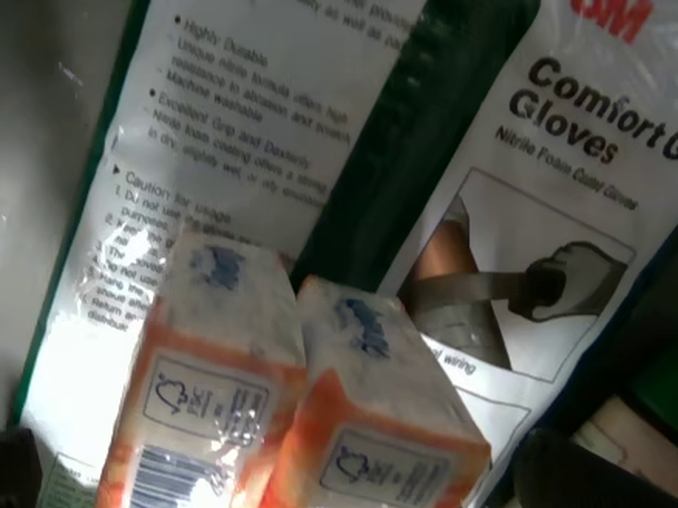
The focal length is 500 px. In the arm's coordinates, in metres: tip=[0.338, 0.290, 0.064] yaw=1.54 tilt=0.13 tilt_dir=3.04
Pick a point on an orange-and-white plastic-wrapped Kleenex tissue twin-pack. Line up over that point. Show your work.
Orange-and-white plastic-wrapped Kleenex tissue twin-pack: at (220, 375)
Spot straight below the gripper: (268, 456)
Gap right in the image ≈ -0.007 m
Gap up in the image ≈ 0.028 m
Image right, in the arm's axes = (cos(yaw), sin(yaw)) = (cos(1.54), sin(1.54)) = (0.031, 1.000)
Image up, in the arm's axes = (-sin(yaw), cos(yaw)) = (-1.000, 0.031)
Move = gap right · image right + gap up · image up = -0.007 · (0.031, 1.000) + 0.028 · (-1.000, 0.031) = (-0.028, -0.006) m
Goal = tip + move = (0.338, 0.290) + (-0.028, -0.006) = (0.310, 0.284) m
Length of the move = √((-0.028)² + (-0.006)²) = 0.029 m
Already lined up (within 0.02 m)? 0.029 ≥ 0.02, so no
